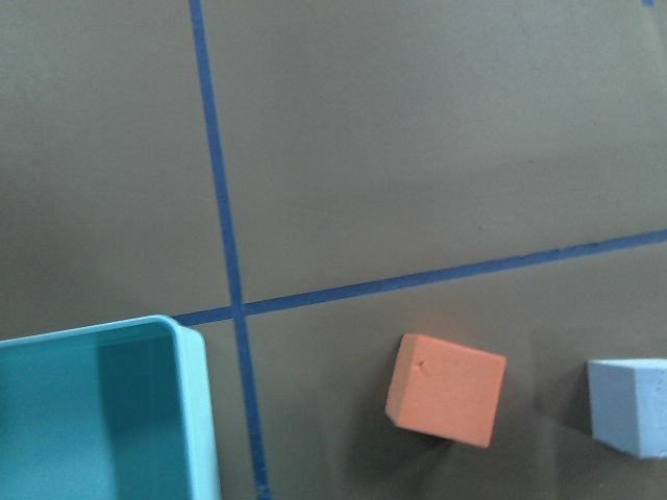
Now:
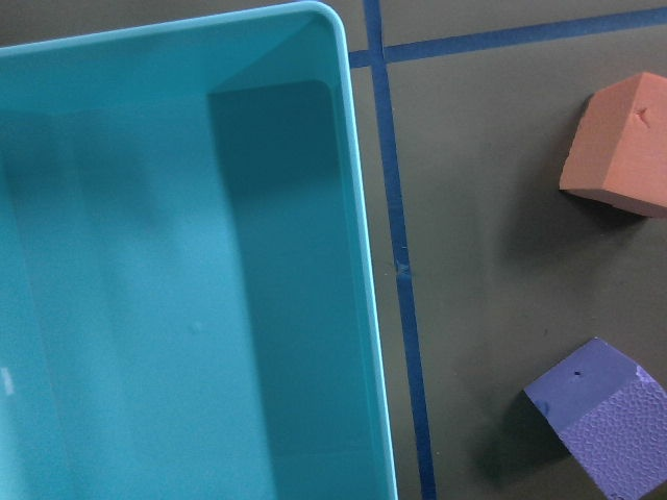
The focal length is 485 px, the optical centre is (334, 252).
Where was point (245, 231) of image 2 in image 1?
out of view
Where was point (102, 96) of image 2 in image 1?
out of view
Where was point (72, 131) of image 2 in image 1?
out of view
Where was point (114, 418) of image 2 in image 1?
out of view
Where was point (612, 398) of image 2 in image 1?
out of view
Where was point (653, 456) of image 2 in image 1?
out of view
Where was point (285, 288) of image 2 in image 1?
out of view
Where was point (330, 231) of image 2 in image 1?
out of view
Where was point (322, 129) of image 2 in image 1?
out of view
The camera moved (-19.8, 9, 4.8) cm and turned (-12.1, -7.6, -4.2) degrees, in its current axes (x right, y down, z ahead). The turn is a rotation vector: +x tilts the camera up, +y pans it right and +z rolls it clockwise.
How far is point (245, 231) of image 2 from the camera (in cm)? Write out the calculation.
Match in image 1: out of view, so can't triangulate
Depth ≈ 32.0 cm
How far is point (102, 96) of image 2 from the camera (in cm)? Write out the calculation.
Match in image 1: out of view, so can't triangulate
Depth ≈ 28.8 cm
